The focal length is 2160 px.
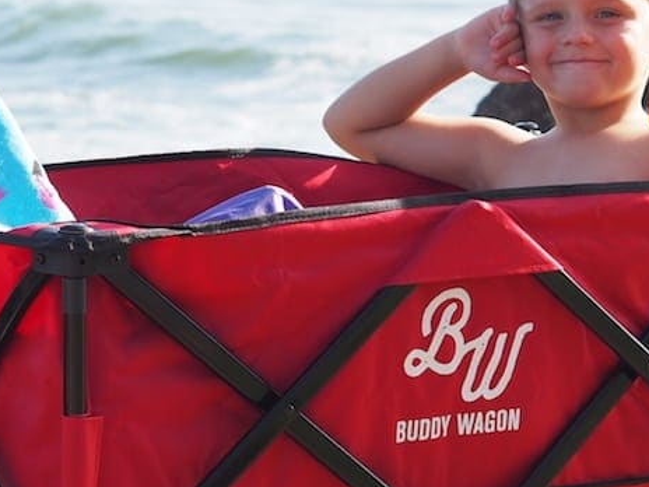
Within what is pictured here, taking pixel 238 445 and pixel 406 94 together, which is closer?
pixel 238 445

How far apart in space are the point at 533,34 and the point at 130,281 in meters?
0.94

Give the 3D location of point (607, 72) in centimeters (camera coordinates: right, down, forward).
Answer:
(43, -26, 330)

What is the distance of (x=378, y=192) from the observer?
358cm

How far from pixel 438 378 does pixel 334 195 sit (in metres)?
0.68

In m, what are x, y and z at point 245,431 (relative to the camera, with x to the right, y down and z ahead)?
(-0.10, 0.24, 2.79)

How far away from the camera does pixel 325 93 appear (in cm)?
1496

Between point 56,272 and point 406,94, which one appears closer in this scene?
point 56,272

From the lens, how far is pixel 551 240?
118 inches

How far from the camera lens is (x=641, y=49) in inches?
130

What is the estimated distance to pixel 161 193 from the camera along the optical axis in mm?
3514

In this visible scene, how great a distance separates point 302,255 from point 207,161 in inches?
30.2

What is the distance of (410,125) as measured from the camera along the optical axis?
357cm

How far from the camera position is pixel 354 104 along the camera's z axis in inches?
139

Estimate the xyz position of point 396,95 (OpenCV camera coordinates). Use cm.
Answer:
(12, -24, 349)

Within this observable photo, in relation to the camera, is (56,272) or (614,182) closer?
(56,272)

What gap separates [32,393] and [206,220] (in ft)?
1.27

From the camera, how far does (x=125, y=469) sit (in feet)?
8.87

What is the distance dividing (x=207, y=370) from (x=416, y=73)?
87 cm

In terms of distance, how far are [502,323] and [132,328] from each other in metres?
0.56

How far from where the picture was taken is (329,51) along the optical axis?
53.7ft
